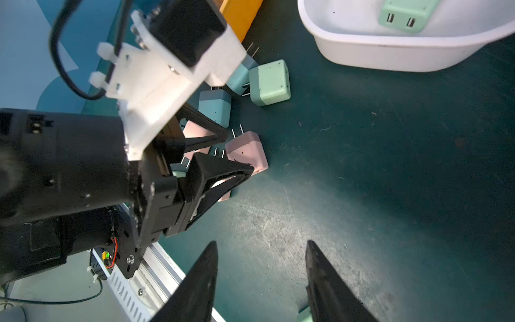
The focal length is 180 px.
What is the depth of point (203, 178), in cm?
12.1
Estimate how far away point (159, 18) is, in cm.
7.8
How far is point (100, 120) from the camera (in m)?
0.10
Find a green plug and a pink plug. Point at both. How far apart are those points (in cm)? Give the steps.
Green plug: pixel (405, 15), depth ≈ 16.6 cm
Pink plug: pixel (245, 151), depth ≈ 21.8 cm
Gap across the image ≈ 19.0 cm
Depth gap = 21.8 - 16.6 = 5.2 cm
Distance = sqrt(gap across the image^2 + depth gap^2) = sqrt(19.0^2 + 5.2^2) = 19.7 cm
